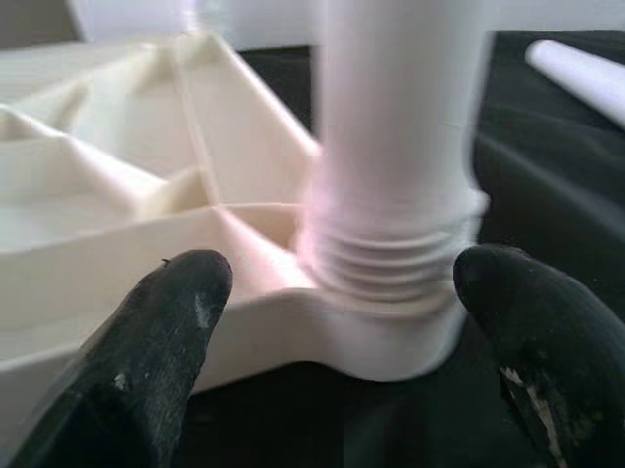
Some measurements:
Question: i need the depth for the point at (332, 258)
Answer: Approximately 10.5 cm.

Question: So how far away from us is the point at (565, 442) in this picture?
Answer: Approximately 6.2 cm.

Question: Would you say the point at (615, 319) or the point at (223, 286) is farther from the camera?
Answer: The point at (223, 286).

Question: Could you work out the distance between the point at (308, 347) and the point at (570, 352)?
Answer: Approximately 7.7 cm.

